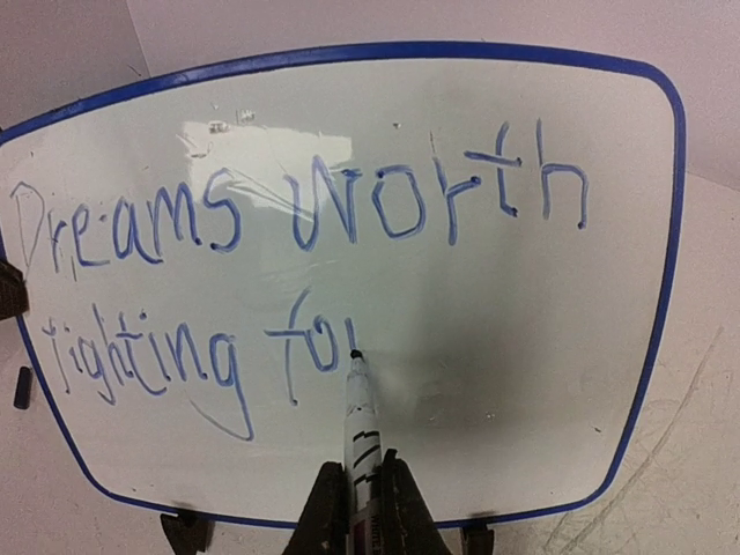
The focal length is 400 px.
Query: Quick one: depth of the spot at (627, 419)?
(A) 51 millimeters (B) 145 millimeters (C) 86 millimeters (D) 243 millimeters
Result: (B) 145 millimeters
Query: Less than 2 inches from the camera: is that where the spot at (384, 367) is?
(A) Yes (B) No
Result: (B) No
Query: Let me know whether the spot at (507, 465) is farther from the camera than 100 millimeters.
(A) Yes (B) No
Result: (A) Yes
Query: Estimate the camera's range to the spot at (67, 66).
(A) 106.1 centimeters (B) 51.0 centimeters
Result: (B) 51.0 centimeters
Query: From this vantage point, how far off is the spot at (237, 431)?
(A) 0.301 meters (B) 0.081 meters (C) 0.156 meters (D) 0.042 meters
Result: (C) 0.156 meters
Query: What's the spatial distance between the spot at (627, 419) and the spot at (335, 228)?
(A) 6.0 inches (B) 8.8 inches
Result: (A) 6.0 inches
